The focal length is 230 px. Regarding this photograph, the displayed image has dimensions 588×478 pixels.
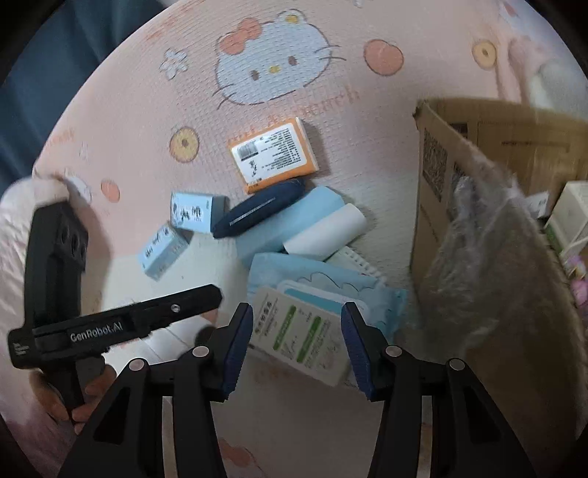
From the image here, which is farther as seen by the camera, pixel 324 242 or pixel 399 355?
pixel 324 242

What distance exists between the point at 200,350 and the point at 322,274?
6.70 inches

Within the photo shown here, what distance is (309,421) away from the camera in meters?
0.207

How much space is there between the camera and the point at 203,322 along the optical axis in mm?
295

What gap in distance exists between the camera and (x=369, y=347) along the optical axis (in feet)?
0.265

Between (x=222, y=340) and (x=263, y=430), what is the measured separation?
8.76 inches

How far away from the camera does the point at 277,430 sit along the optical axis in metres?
0.207

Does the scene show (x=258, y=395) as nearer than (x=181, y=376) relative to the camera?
No

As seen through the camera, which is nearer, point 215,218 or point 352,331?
point 352,331

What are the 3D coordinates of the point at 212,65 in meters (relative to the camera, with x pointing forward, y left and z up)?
(0.268, 0.135, 0.308)

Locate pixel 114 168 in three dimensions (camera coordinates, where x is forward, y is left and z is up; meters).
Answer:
(0.282, 0.312, 0.140)

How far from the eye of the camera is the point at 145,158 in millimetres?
303

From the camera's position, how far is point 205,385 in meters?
0.062

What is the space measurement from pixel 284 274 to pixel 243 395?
0.556ft

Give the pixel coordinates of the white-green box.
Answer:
(305, 331)

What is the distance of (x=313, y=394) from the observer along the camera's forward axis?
0.226m

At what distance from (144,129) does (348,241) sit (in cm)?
37.4

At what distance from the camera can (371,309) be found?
191 millimetres
